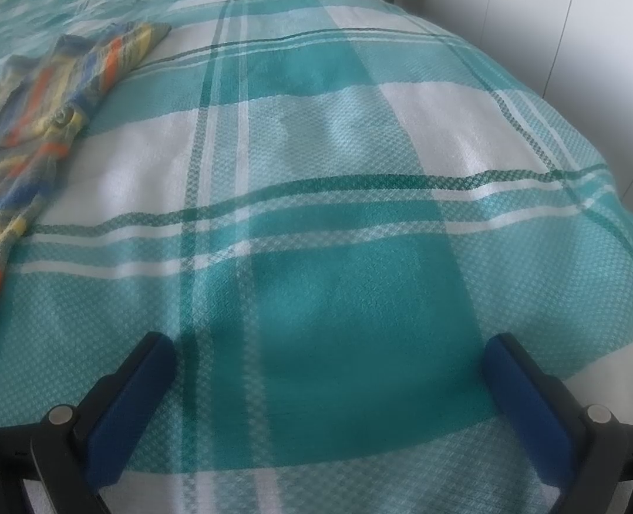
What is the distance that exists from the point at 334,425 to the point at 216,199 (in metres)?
0.098

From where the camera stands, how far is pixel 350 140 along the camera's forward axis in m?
0.162

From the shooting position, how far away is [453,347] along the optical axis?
106 mm

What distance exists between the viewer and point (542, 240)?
0.129 metres

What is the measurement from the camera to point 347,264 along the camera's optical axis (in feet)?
0.406

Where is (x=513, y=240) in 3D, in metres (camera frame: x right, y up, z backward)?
(0.079, 0.006, -0.129)

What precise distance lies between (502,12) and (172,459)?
1397 mm

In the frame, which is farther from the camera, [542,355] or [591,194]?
[591,194]

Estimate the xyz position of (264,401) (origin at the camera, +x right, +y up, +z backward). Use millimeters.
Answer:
(-15, -42, -97)

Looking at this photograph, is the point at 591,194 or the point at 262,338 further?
the point at 591,194

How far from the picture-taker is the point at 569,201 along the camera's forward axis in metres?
0.143

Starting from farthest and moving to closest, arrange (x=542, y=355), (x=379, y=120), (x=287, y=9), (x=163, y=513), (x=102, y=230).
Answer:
(x=287, y=9)
(x=379, y=120)
(x=102, y=230)
(x=542, y=355)
(x=163, y=513)

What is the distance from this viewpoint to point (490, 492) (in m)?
0.078

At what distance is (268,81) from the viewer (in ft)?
0.654

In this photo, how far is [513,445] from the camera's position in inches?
3.38

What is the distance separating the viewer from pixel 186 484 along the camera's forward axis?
81mm

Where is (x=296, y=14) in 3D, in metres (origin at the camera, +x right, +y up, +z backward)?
(-0.020, 0.225, -0.280)

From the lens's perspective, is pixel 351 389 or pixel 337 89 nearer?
pixel 351 389

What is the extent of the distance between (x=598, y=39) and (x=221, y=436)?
1.082 m

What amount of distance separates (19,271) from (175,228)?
3.03 inches

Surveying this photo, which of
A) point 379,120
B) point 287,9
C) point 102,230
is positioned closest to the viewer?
point 102,230

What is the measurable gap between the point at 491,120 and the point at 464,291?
116 millimetres

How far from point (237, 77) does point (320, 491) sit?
0.222 metres
